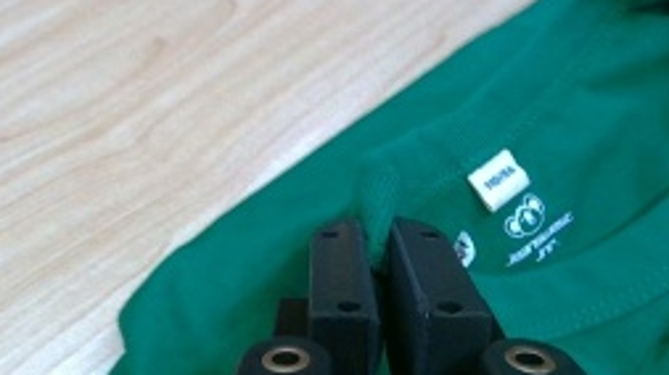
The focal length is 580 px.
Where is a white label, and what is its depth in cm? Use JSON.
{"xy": [498, 180], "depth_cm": 14.8}
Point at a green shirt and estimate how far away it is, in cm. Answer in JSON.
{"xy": [601, 167], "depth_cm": 16.0}
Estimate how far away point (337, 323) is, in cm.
7.8
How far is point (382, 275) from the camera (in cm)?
12.0
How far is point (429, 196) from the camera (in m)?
0.149
